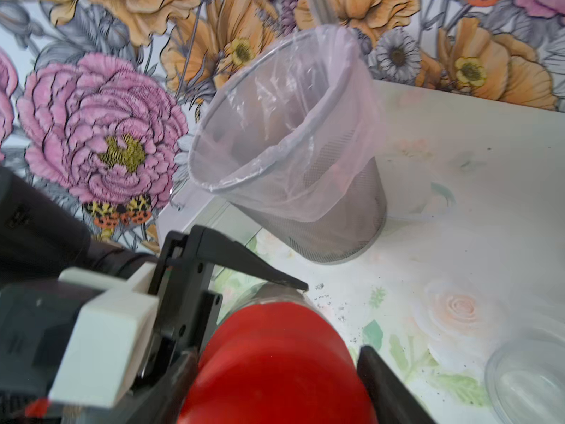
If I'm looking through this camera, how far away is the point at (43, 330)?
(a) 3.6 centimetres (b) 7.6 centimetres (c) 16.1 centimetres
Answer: b
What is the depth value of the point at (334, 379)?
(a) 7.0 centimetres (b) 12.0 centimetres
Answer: a
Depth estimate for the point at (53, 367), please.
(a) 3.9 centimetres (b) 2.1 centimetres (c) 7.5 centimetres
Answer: c
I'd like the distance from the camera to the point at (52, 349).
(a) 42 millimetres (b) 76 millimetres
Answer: b
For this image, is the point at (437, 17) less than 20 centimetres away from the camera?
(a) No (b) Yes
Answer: a
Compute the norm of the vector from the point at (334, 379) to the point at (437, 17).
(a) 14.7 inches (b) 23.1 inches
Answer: b
